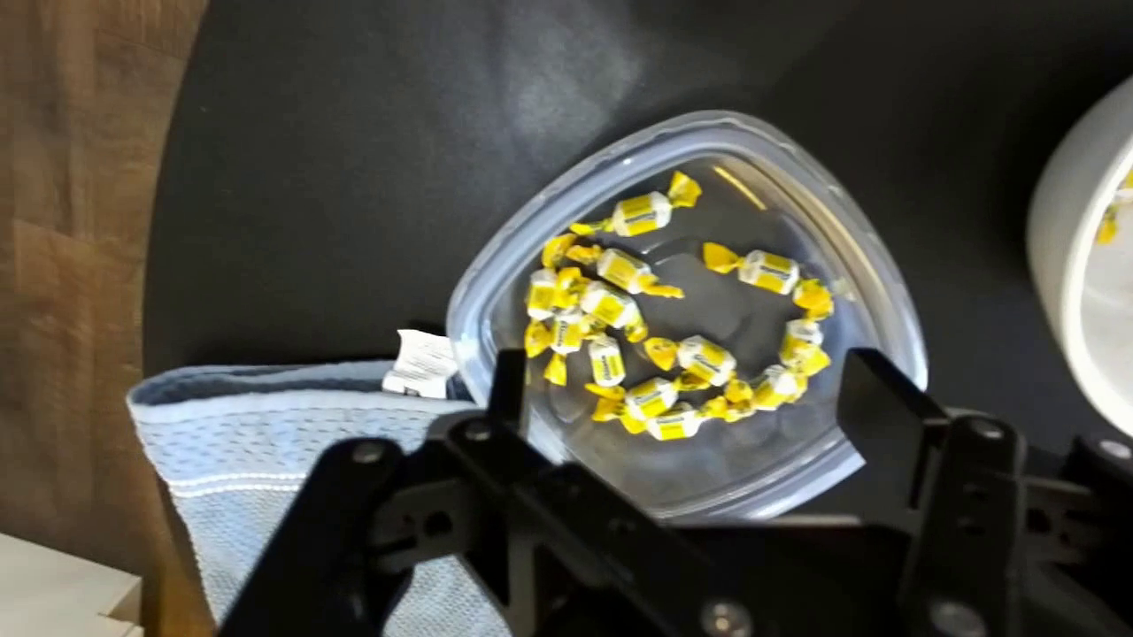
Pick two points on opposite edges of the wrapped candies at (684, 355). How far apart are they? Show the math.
Actual size ≈ 4.1 cm
Edges: (653, 338), (729, 379)
Size in pixels = √((729 - 653)² + (379 - 338)²) = 86 px
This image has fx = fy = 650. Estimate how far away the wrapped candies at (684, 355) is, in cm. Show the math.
Distance from the camera = focal length × actual size / size in pixels = 650 × 4.1 / 86 = 31.0 cm
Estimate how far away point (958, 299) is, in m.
0.30
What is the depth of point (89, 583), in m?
1.50
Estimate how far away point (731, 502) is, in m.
0.33
